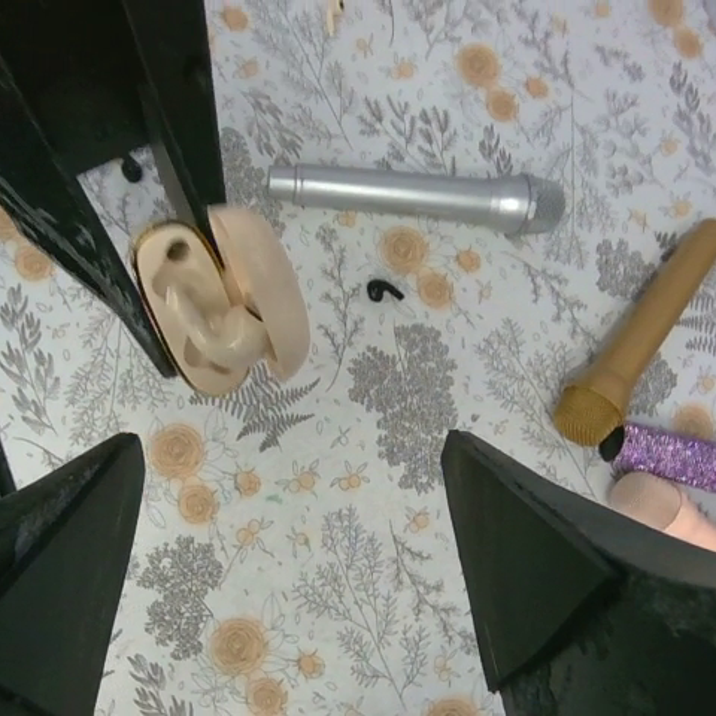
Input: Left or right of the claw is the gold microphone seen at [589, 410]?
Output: right
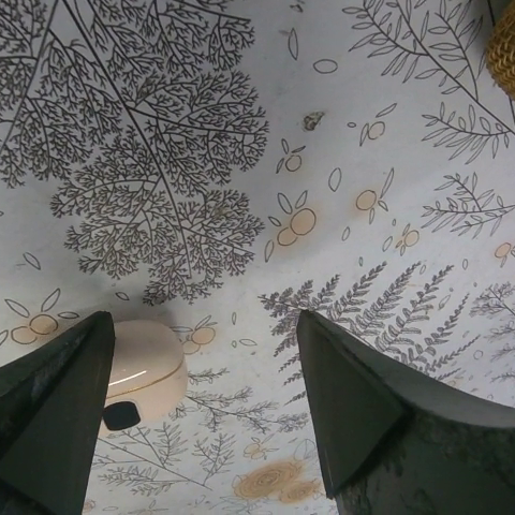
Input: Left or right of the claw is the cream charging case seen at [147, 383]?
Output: left
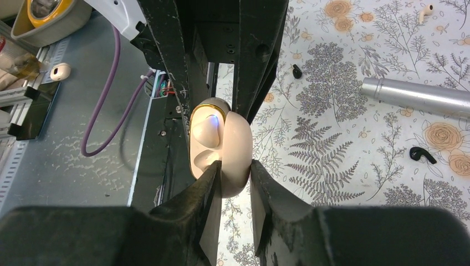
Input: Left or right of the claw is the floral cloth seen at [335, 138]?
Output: right
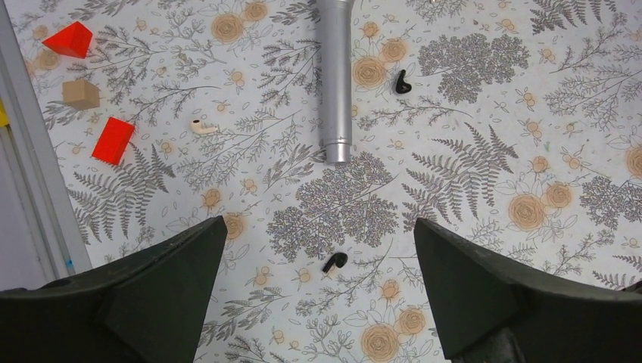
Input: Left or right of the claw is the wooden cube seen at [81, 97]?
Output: left
